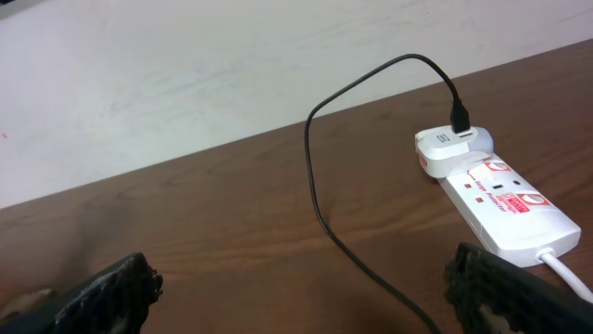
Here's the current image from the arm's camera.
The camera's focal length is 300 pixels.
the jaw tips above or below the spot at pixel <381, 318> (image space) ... above
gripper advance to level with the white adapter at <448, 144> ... 0.217 m
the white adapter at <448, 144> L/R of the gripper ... right
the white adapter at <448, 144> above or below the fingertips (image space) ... above
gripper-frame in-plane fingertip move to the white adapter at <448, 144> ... right by 0.157 m, down by 0.036 m
